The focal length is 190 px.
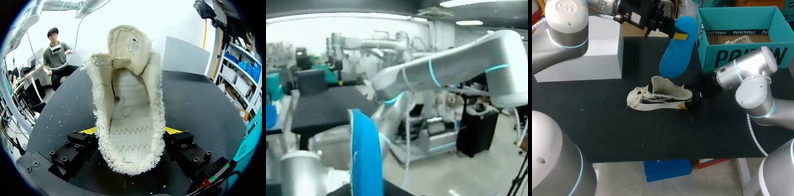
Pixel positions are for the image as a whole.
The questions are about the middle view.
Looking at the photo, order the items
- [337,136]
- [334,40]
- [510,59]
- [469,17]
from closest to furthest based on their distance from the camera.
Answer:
[510,59] → [334,40] → [337,136] → [469,17]

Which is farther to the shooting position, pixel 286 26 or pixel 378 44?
pixel 286 26

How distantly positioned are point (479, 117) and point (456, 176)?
71.9cm

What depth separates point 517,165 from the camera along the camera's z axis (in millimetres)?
1921

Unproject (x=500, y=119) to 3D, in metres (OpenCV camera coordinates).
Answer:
(2.220, 0.395, 3.499)

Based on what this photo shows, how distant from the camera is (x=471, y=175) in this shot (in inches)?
70.53

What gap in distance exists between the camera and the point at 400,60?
1847mm

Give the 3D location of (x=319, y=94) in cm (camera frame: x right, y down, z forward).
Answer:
(-87.6, -5.7, 199.4)

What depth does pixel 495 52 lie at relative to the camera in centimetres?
37.7

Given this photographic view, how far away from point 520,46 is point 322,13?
21.762ft

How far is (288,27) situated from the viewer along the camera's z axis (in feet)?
17.767

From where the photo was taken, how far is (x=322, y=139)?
8.249 feet

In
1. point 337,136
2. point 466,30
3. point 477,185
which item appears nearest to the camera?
point 477,185

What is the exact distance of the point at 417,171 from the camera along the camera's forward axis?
1870 millimetres

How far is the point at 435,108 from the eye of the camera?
2.286m

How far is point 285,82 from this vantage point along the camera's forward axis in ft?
18.278

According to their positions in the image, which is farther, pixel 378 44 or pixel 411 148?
pixel 411 148

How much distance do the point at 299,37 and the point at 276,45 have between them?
0.892 m

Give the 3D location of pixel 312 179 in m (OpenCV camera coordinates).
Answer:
(-0.165, 0.162, 0.315)

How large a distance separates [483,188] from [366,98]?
152.8 cm

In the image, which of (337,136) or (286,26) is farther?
(286,26)

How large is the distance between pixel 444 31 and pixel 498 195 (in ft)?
22.791

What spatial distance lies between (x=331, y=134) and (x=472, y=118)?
6.692ft
